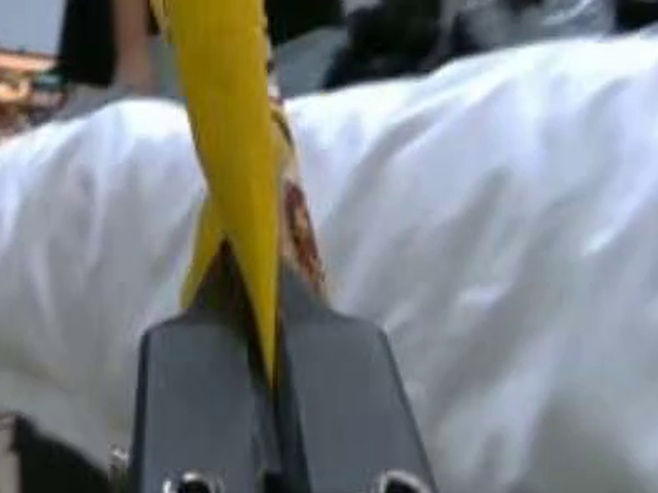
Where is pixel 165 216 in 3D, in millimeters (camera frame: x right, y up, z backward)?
(-109, 15, -526)

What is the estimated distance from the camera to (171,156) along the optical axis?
55.2 centimetres

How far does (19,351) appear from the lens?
0.703m

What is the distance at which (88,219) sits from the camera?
0.618m

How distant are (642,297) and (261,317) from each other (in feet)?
0.611

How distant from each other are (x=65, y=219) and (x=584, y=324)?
1.573ft

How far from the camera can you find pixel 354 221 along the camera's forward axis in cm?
39.3

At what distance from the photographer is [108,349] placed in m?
0.572

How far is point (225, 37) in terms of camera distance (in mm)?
113

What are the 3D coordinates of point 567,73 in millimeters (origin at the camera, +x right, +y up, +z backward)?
(94, 52, -354)

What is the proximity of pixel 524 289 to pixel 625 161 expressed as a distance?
0.151 feet

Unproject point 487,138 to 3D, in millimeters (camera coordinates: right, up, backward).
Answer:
(64, 33, -355)

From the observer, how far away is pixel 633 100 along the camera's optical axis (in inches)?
12.52

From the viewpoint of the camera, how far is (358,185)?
0.402 metres

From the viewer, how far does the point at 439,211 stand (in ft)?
1.162
